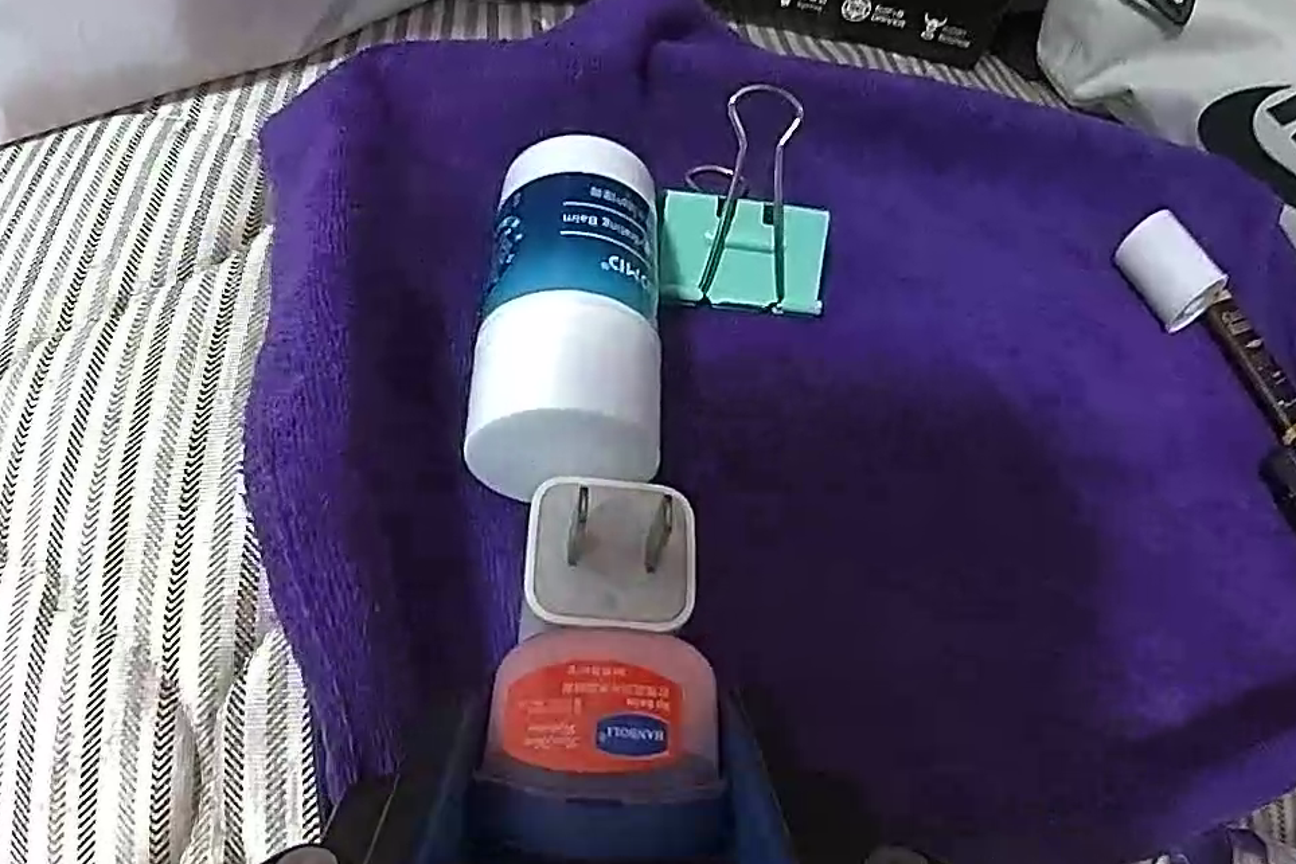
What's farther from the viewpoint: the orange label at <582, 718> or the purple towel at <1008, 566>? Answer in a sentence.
Comparing the orange label at <582, 718> with the purple towel at <1008, 566>, the object at greater depth is the purple towel.

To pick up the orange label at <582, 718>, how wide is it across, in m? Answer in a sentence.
A gripper closing on the orange label at <582, 718> needs an opening of about 0.015 meters.

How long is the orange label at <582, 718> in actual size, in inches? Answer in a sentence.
The overall length of the orange label at <582, 718> works out to 0.9 inches.

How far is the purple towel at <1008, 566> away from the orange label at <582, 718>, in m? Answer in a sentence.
The actual distance between the purple towel at <1008, 566> and the orange label at <582, 718> is close to 0.118 meters.

